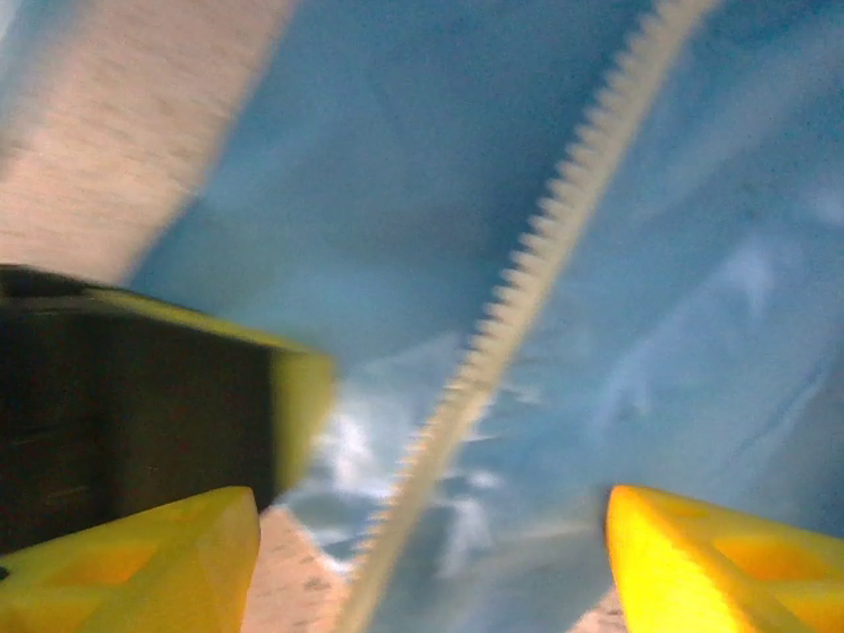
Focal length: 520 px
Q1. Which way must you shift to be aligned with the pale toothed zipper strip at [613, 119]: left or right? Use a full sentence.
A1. The pale toothed zipper strip at [613, 119] is positioned to the gripper's right.

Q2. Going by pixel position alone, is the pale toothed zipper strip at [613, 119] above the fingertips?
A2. Yes.

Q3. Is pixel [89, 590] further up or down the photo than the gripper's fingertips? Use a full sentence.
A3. In the photo, pixel [89, 590] appears further down.

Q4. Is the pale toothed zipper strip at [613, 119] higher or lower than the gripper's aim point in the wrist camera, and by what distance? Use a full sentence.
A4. In end-effector coordinates, the vertical delta from the gripper's pointing axis to the pale toothed zipper strip at [613, 119] is 6.0 centimeters up.

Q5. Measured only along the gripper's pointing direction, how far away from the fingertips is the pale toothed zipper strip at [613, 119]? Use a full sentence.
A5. Measured along the approach axis, the fingertips are short of the pale toothed zipper strip at [613, 119] by 8.3 centimeters.

